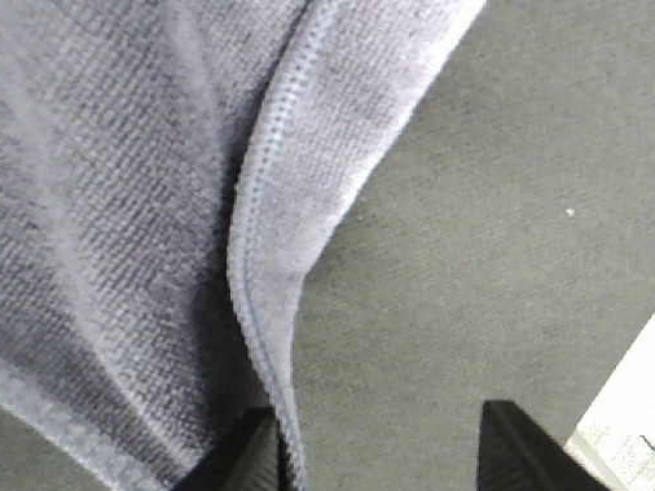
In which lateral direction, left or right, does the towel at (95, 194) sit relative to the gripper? left
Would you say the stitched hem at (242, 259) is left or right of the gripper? left
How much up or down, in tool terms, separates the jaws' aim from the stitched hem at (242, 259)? up: 31mm
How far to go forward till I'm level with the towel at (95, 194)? 11mm
